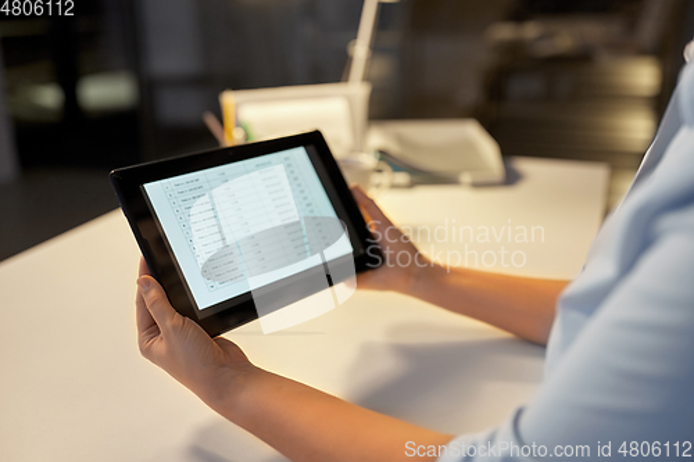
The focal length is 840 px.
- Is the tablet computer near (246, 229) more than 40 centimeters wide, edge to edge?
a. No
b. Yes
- a.
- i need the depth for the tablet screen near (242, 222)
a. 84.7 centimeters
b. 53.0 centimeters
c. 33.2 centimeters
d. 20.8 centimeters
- a.
